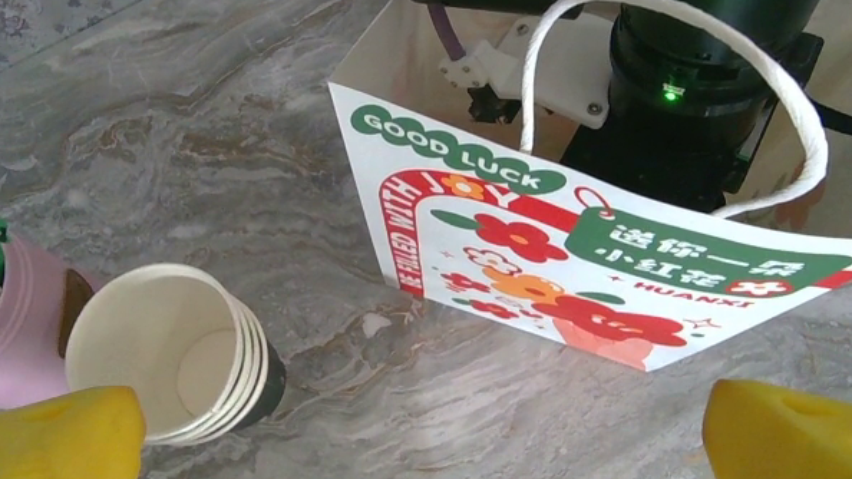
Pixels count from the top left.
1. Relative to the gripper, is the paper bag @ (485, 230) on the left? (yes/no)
No.
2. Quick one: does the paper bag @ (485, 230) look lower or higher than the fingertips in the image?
Higher.
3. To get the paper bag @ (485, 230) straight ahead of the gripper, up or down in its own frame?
Down.
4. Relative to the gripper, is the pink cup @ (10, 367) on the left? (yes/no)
Yes.
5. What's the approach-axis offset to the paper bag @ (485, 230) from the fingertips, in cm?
18.4 cm.
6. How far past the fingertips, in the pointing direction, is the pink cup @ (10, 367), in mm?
174 mm.
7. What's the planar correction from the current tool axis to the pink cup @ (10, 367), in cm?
Left 23.2 cm, down 15.0 cm.
